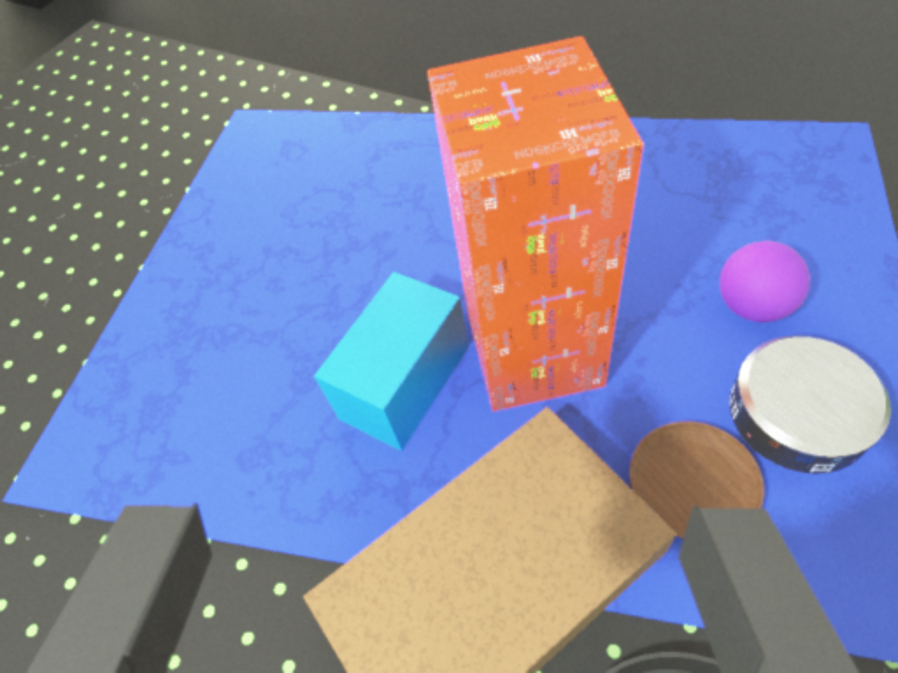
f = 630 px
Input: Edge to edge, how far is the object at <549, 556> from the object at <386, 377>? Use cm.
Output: 5.3 centimeters
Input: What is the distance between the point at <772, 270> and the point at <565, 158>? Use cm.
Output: 22.1 centimeters
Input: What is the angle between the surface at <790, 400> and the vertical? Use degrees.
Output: 90 degrees
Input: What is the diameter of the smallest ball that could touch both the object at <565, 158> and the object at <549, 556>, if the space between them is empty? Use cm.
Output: 2.4 centimeters
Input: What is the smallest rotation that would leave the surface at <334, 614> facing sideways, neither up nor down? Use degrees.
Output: 90 degrees
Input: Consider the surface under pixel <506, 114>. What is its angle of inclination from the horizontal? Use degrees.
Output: 0 degrees
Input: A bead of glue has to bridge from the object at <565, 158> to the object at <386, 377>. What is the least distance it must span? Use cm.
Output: 0.5 centimeters
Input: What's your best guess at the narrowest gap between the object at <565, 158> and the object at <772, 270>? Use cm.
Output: 9.6 centimeters
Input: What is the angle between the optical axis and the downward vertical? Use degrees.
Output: 35 degrees
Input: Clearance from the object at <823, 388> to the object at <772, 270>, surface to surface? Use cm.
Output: 2.0 centimeters
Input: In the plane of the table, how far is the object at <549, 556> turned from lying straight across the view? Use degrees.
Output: 37 degrees
